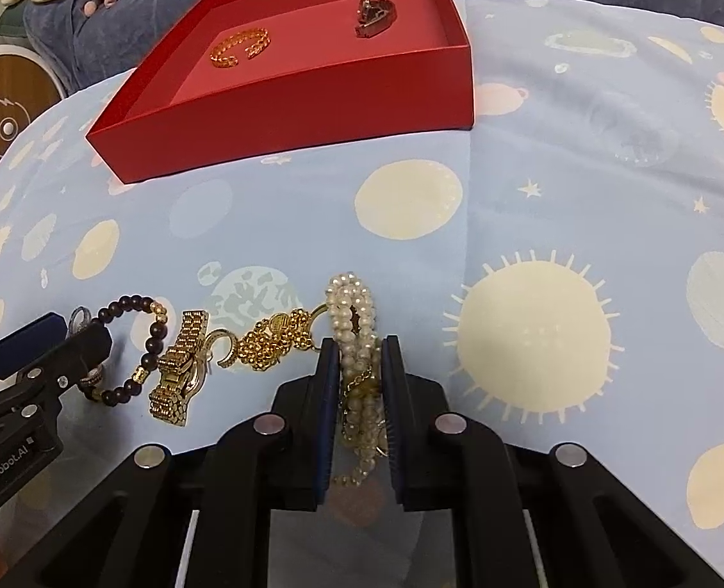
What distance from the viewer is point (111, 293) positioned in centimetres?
19.3

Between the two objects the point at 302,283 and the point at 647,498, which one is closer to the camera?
the point at 647,498

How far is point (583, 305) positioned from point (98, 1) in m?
1.352

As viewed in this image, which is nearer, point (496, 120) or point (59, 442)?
point (59, 442)

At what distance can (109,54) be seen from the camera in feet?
2.508

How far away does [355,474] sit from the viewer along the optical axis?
126mm

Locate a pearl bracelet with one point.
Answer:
(352,305)

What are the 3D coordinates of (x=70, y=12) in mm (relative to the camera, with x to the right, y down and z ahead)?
(-878, -799, 697)

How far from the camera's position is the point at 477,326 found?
14.3 centimetres

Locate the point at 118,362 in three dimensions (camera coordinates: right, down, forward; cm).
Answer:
(-12.2, 3.8, 17.0)

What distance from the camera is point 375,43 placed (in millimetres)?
254

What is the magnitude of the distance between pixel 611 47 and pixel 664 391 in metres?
0.235

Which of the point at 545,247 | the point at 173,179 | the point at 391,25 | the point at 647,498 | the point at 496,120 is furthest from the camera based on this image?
the point at 391,25

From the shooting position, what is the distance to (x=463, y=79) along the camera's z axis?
163mm

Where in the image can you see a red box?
[307, 113]

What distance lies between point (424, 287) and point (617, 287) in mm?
81

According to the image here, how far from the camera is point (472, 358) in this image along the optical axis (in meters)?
0.138

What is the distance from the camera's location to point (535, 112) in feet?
0.607
